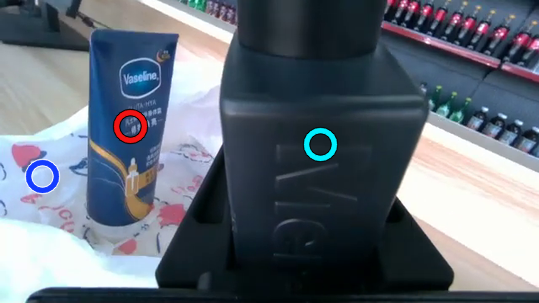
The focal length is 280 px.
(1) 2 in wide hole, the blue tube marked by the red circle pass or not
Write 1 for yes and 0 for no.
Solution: 0
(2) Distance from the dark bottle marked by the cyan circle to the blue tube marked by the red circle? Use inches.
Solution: 8.0 in.
